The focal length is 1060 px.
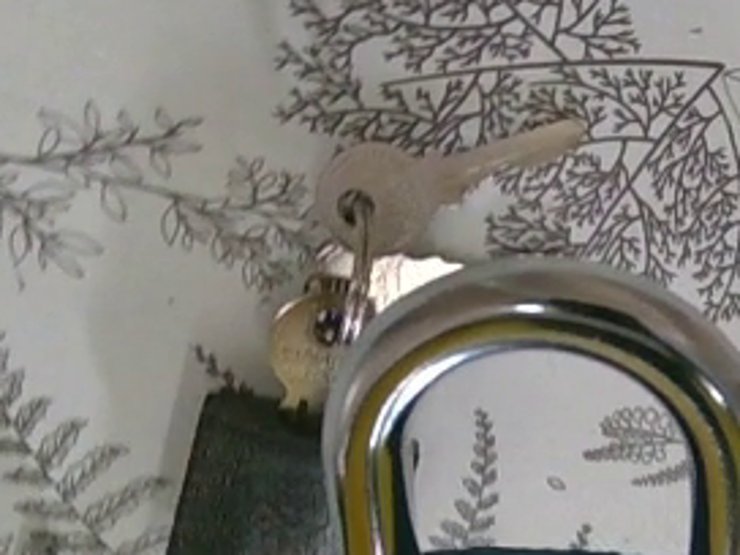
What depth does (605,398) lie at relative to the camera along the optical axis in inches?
6.55

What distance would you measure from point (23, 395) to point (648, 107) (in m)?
0.10

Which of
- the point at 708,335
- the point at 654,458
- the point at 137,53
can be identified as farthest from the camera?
the point at 654,458

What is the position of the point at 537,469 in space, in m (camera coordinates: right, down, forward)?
(0.027, 0.031, 0.169)

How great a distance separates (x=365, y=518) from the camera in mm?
80

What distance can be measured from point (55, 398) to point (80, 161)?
34 mm

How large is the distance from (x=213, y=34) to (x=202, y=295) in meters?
0.04

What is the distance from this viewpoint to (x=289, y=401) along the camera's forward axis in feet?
0.51

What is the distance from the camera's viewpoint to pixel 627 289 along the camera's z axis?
71mm

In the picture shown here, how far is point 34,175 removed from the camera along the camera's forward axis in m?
0.15

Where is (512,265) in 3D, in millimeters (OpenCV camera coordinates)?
(10, -1, 72)

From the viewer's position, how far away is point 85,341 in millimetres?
158

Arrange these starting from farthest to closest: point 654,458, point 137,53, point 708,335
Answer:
point 654,458 → point 137,53 → point 708,335

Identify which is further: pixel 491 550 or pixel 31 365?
pixel 31 365

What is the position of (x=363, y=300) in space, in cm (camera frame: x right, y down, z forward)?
(-0.1, 0.3, 15.6)

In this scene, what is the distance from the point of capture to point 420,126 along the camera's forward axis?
15.4 centimetres

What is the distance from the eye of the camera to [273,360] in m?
0.16

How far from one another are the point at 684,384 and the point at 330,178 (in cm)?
9.0

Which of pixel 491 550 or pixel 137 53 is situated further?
pixel 137 53

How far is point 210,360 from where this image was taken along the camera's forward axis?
0.526 ft

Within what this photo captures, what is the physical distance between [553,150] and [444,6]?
0.03m

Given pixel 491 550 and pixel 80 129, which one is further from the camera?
pixel 80 129

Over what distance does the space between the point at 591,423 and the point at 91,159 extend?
84mm
